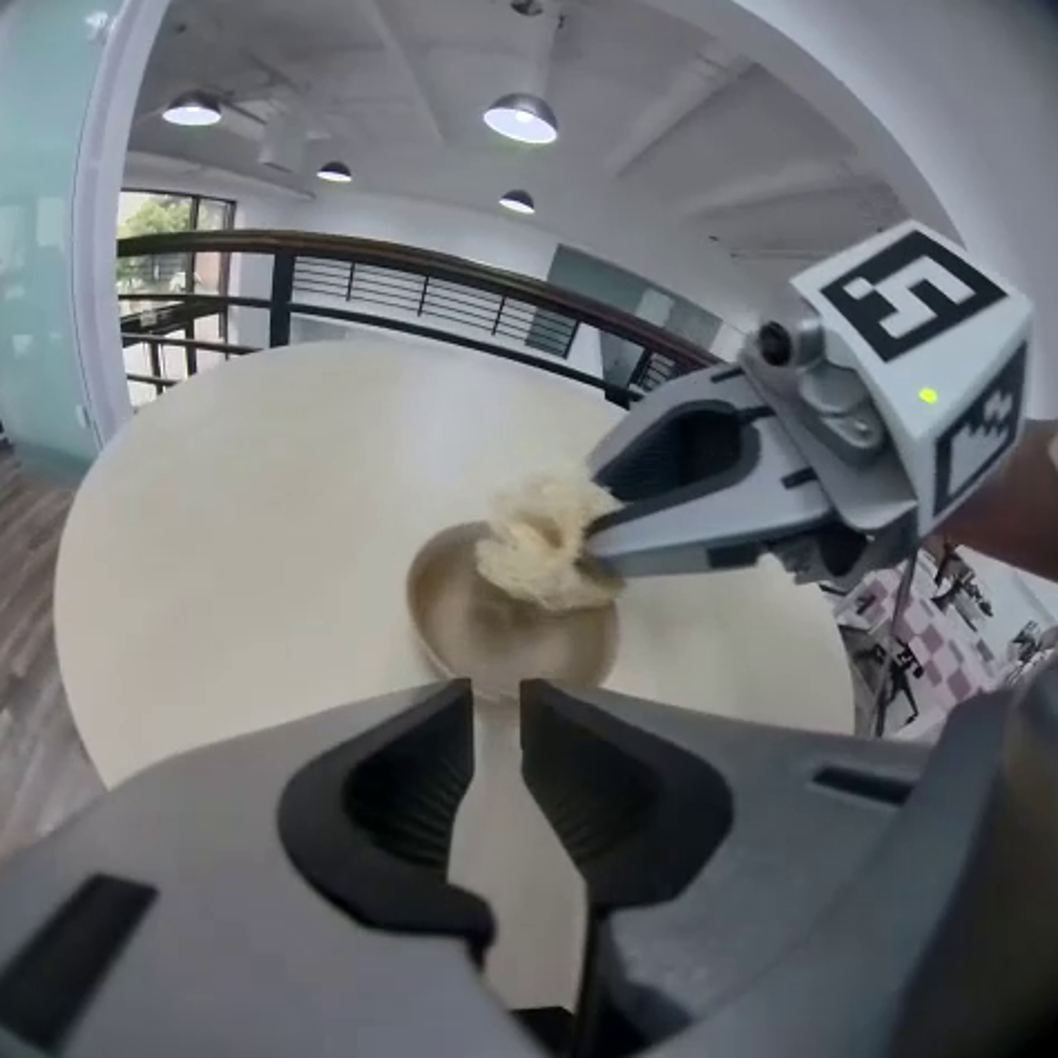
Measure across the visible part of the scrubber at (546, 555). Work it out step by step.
Physical span ≈ 5.7 cm
Opposite edges: (545, 474), (548, 611)
Apparent span = √((548 - 545)² + (611 - 474)²) = 137 px
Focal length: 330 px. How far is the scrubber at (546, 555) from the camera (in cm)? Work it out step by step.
Depth = focal length × physical span / apparent span = 330 × 5.7 / 137 = 13.7 cm
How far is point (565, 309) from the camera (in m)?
0.897
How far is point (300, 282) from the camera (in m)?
5.237
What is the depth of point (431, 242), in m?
5.036
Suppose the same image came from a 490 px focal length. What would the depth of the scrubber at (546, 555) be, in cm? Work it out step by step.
Depth = focal length × physical span / apparent span = 490 × 5.7 / 137 = 20.4 cm
